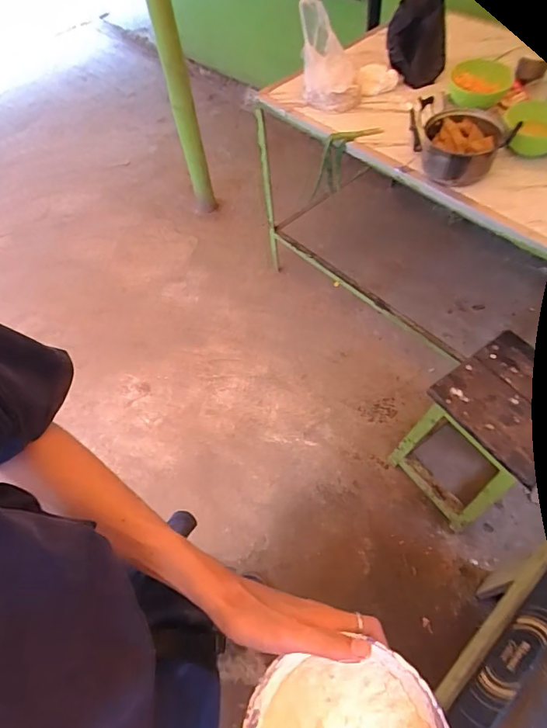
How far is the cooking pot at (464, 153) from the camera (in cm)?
108.7
